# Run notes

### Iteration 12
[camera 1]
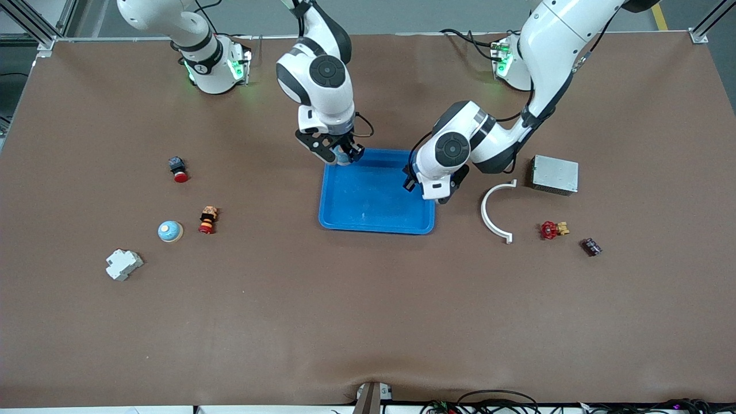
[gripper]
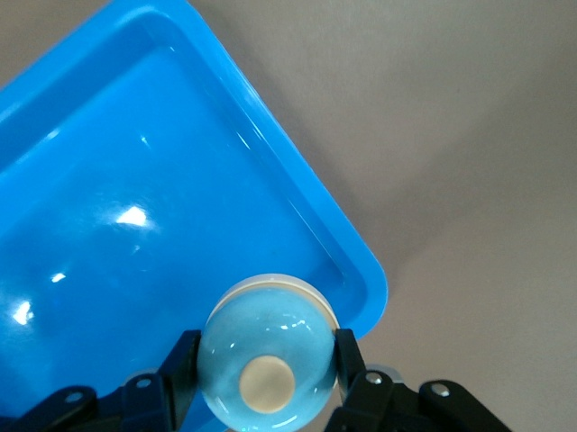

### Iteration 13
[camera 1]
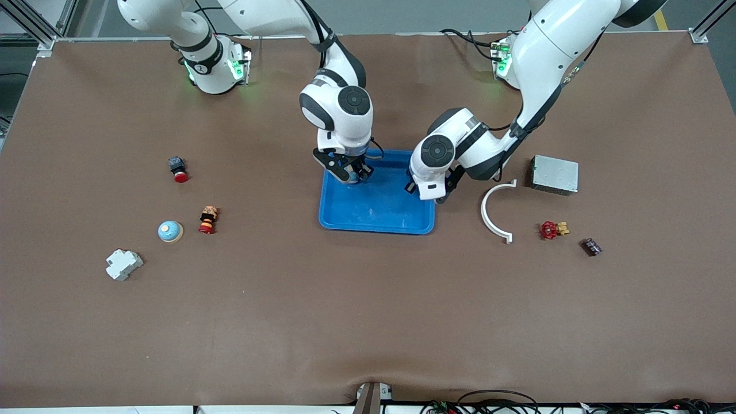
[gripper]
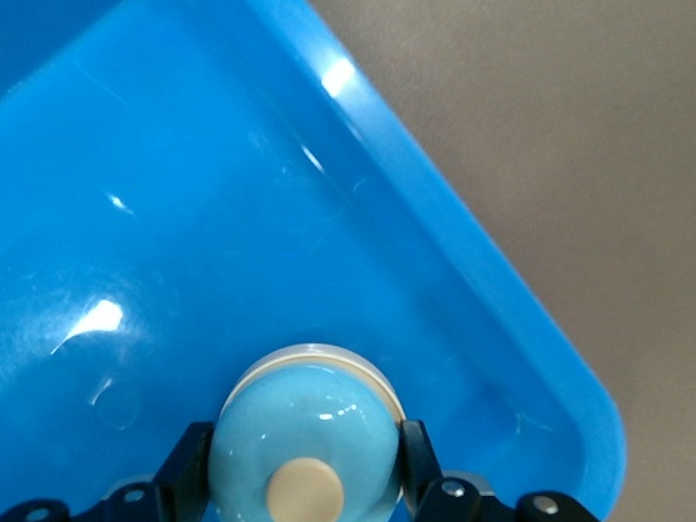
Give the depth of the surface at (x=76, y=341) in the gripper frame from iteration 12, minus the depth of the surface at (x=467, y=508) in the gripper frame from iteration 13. 0.155 metres
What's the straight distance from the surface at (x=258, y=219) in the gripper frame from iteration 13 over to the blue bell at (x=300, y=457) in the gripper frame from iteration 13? about 0.086 metres
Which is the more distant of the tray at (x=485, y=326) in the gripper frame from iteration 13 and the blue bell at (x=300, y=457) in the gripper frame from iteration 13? the tray
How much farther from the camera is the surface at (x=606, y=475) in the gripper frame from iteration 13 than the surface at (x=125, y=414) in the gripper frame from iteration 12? 0.065 metres
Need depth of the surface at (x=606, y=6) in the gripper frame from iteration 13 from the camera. about 0.185 metres
